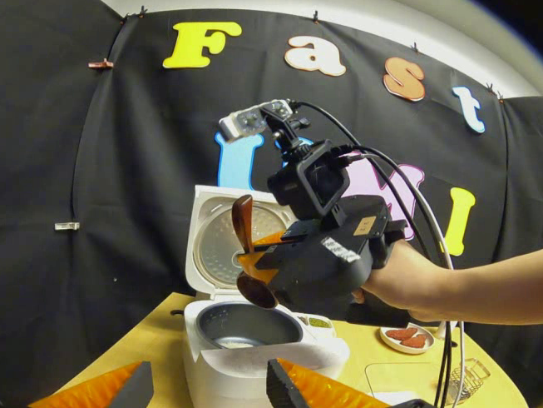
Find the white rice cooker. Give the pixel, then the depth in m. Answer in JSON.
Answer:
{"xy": [229, 388], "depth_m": 0.255}

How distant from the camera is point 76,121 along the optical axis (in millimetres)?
733

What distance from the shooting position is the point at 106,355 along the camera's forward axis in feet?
1.262

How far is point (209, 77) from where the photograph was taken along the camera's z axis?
2.912 feet

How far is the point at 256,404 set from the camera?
0.873 feet

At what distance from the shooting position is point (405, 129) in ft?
3.074

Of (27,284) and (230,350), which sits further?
(27,284)

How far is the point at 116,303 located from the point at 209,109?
909mm

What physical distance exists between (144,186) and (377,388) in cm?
98.7

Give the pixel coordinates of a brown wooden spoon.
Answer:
[244,226]

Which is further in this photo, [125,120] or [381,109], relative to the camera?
[381,109]

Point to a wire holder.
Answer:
(467, 379)

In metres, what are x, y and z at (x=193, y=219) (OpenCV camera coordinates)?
(-0.142, 0.031, 0.470)

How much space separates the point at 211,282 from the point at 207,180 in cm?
47.4

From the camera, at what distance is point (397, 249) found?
261 mm

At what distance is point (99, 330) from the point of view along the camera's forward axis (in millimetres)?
770

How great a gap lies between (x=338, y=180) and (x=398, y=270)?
13.3 cm

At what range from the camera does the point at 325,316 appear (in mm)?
839

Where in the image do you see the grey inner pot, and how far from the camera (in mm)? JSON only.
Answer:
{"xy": [247, 325], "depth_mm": 519}

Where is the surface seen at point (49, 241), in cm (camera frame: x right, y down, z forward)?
(-72.2, 11.7, 64.2)
